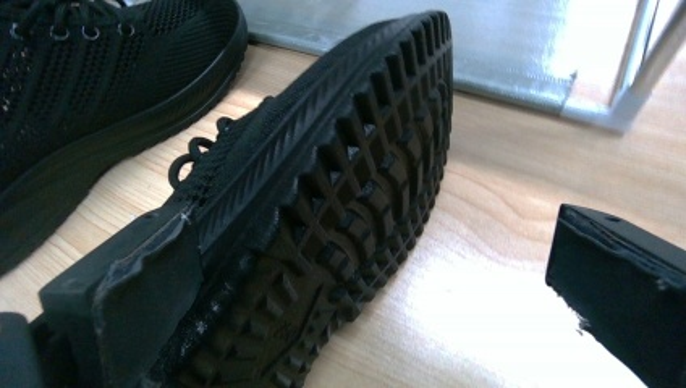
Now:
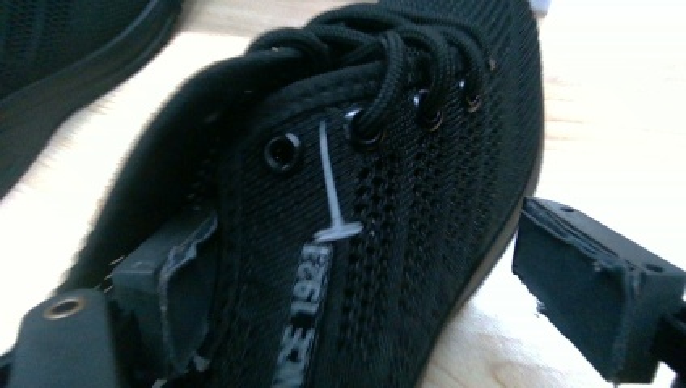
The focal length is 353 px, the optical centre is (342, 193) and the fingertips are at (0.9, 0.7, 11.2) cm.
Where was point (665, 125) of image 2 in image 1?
out of view
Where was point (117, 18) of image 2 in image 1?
[181, 75]
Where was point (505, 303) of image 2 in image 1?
out of view
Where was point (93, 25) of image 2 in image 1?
[158, 79]
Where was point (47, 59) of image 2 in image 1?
[106, 112]
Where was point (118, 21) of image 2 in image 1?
[180, 79]
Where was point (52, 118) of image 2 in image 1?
[98, 169]
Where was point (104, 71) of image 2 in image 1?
[158, 125]
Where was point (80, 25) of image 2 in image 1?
[146, 79]
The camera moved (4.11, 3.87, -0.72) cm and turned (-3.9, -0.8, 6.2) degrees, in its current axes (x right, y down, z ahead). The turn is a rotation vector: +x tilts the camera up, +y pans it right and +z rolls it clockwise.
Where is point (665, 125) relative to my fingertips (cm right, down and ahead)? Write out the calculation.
Match in image 1: out of view, so can't triangulate
Depth by eye ≈ 15.2 cm
Right of the camera ≈ 14.1 cm
Down from the camera ≈ -3.0 cm
From the fingertips = (right, down, depth) − fingertips = (14.1, -3.0, 15.2) − (0.9, 0.7, 11.2) = (13.2, -3.7, 4.0) cm
Would the fingertips close on that exact spot? no
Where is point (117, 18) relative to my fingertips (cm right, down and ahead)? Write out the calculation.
Match in image 1: (181, 75)
Lens distortion: small
Without the rotation = (181, 75) rotated by (3.9, 0.8, -6.2) degrees = (170, 67)
Disparity in x = 170 − 117 = 53 px
Pixels from centre = 170 − 342 = -172 px
Depth = (focal length × move right − pixels from centre × move ahead) / disparity = (353 × 4.11 − (-172) × (-0.72)) / 53 = (1450.83 − 123.84) / 53 = 1326.99 / 53 = 25.0 cm
Right of the camera ≈ -16.1 cm
Down from the camera ≈ -12.5 cm
From the fingertips = (right, down, depth) − fingertips = (-16.1, -12.5, 25.0) − (0.9, 0.7, 11.2) = (-17.0, -13.2, 13.8) cm
Would the fingertips close on that exact spot? no
